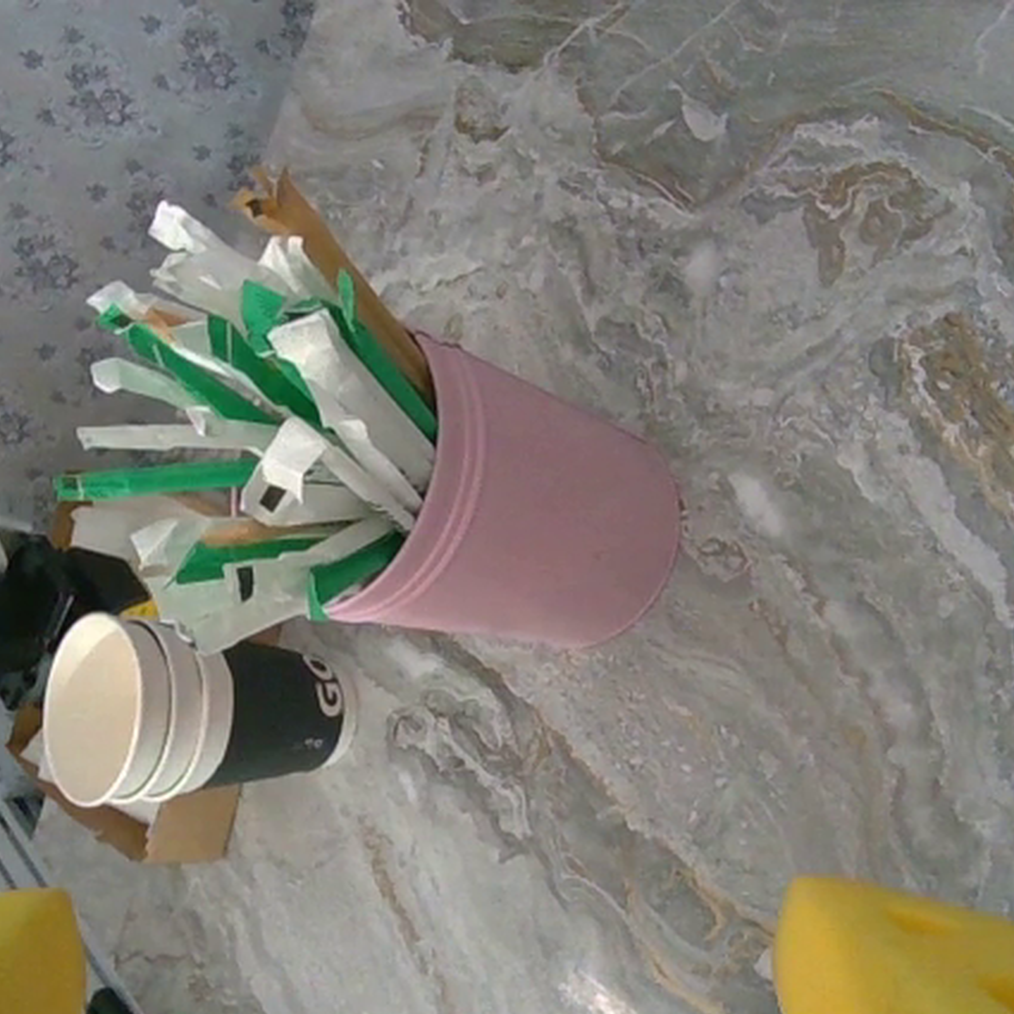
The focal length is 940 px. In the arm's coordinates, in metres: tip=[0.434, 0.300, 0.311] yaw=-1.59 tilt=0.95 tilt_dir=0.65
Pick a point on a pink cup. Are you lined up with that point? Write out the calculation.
Pink cup: at (545, 538)
Spot straight below the gripper: (1005, 835)
Offset right in the image ≈ -0.109 m
Offset up in the image ≈ 0.105 m
Image right, in the arm's axes = (cos(yaw), sin(yaw)) = (cos(-1.59), sin(-1.59)) = (-0.019, -1.000)
Image up, in the arm's axes = (-sin(yaw), cos(yaw)) = (1.000, -0.019)
Move = offset right * image right + offset up * image up = -0.109 * (-0.019, -1.000) + 0.105 * (1.000, -0.019) = (0.107, 0.107) m
Target = tip + move = (0.434, 0.300) + (0.107, 0.107) = (0.541, 0.407) m
Distance to move = sqrt(0.107^2 + 0.107^2) = 0.151 m
Lined up (within 0.02 m)? 0.151 >= 0.02, so no
